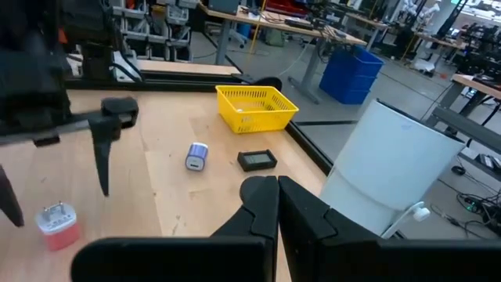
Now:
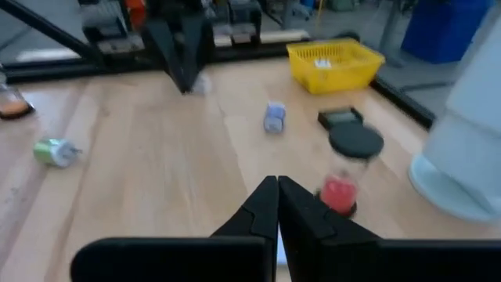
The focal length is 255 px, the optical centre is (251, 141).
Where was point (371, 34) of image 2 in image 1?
[296, 70]
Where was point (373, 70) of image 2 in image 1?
[289, 117]
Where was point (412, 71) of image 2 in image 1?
[326, 108]
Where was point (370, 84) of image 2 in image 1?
[286, 129]
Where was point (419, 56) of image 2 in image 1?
[333, 96]
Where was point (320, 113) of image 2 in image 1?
[240, 153]
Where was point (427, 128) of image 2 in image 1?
[326, 175]
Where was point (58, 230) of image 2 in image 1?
out of view
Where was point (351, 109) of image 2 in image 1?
[267, 152]
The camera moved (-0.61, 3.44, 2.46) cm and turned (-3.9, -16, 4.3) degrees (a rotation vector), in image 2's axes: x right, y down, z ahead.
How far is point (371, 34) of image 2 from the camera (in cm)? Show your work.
Same point in image 1: (296, 70)
Lens distortion: small
Without the rotation = (296, 70) rotated by (3.9, 16, -4.3) degrees = (370, 37)
Parallax in y = 37 - 34 = 3 px, too small to triangulate
Depth ~ 306.9 cm
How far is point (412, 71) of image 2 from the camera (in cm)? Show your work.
Same point in image 1: (326, 108)
Lens distortion: small
Without the rotation = (326, 108) rotated by (3.9, 16, -4.3) degrees = (410, 75)
Parallax in y = 75 - 71 = 4 px, too small to triangulate
Depth ~ 242.4 cm
